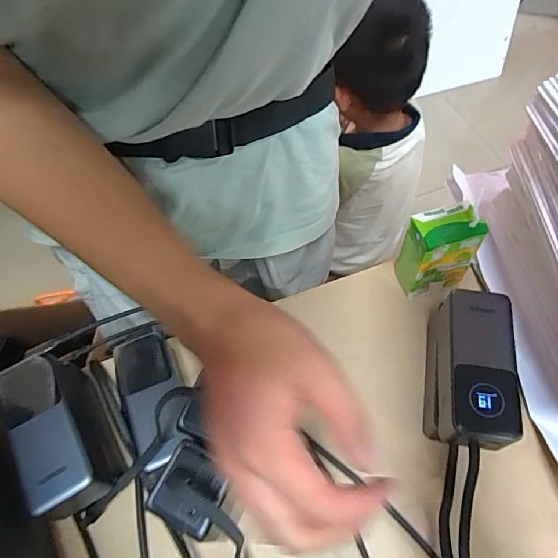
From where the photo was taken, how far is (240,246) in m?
0.466

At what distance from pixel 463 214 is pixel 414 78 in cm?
39.4

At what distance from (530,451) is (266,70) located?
414 mm

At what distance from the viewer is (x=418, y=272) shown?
1.541ft

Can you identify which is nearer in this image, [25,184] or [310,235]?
[25,184]

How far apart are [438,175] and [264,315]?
166.7cm

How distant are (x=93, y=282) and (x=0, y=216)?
1.391 m

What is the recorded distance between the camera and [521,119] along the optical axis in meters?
2.082

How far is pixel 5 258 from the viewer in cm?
154.4

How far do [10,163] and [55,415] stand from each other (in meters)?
0.210

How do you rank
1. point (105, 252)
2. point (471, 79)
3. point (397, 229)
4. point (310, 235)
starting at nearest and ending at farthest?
point (105, 252) → point (310, 235) → point (397, 229) → point (471, 79)

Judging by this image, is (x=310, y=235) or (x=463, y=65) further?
(x=463, y=65)

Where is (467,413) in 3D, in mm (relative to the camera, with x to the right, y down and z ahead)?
(150, 107, 357)

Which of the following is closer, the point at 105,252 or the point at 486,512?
the point at 105,252

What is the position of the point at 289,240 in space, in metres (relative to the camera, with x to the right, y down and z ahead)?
(0.011, -0.043, 0.496)

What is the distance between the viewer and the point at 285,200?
0.449 meters

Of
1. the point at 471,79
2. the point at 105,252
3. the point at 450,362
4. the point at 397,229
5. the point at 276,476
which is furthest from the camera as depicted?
the point at 471,79

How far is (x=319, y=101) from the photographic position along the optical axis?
42.0 cm

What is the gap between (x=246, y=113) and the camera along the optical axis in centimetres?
35.8

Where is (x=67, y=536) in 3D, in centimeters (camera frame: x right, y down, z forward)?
(-19.3, 23.5, 40.9)

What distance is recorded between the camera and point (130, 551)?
0.403 meters

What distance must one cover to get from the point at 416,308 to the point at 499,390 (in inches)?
6.41

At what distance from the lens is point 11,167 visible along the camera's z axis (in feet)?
0.878
